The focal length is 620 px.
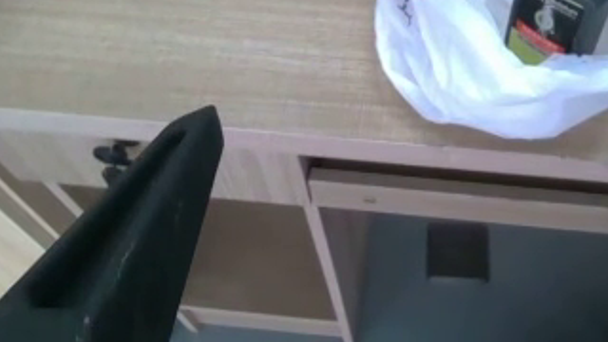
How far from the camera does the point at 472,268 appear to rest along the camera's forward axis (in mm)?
1112

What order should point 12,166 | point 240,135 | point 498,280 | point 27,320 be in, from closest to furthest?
point 27,320 → point 240,135 → point 12,166 → point 498,280

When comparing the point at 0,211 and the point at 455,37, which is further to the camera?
the point at 0,211

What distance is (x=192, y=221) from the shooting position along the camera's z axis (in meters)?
0.120

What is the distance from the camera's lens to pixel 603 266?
1.090 meters

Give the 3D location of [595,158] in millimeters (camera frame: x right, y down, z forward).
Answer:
(212, -8, 426)

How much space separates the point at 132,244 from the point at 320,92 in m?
0.393

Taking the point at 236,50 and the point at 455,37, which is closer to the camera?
the point at 455,37

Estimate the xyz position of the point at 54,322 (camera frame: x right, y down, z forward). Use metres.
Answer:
(-0.031, 0.019, 0.085)

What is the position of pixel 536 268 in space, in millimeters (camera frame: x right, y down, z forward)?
(431, 183, 1107)

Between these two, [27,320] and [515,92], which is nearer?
[27,320]

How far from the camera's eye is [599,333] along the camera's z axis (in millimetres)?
1032

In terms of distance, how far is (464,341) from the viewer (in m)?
1.061

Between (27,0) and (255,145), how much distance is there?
24.6 centimetres

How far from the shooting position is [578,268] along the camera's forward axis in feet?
3.593

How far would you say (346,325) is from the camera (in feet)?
3.208

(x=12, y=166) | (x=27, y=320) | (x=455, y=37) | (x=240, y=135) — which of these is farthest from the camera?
(x=12, y=166)

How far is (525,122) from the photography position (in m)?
0.392

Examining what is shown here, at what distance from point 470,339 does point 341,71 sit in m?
0.730

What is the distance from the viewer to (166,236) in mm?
108

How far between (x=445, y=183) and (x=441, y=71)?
0.499ft

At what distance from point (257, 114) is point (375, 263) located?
733mm

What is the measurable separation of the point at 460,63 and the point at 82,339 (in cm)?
34.6
